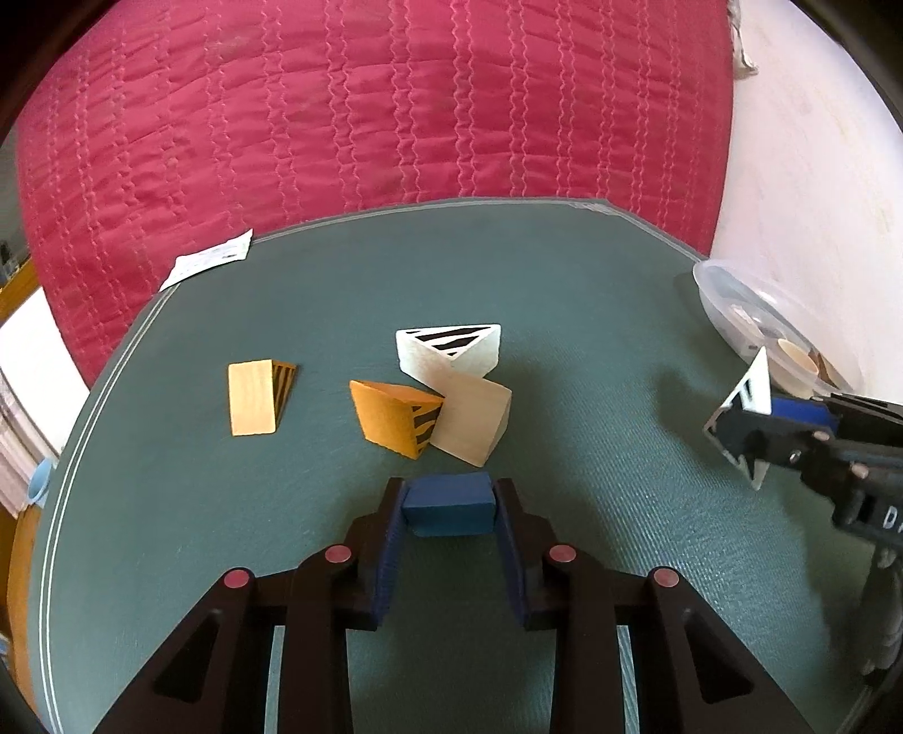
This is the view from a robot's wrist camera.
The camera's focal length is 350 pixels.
> Towing the blue block at x=440, y=506 and the paper slip at x=186, y=266 away from the lens together, is the paper slip at x=186, y=266 the trailing one?
No.
> A point further along the ray from the blue block at x=440, y=506 past the paper slip at x=186, y=266 lies on which side of the paper slip at x=186, y=266, left or right?
Left.
> Which way, right or left, would the blue block at x=440, y=506 travel in the picture if someone kicked it straight away from the paper slip at x=186, y=266?
Right.
> Measuring in pixels up from the bottom edge of the photo, is the paper slip at x=186, y=266 at a greater height than the blue block at x=440, y=506?
Yes.
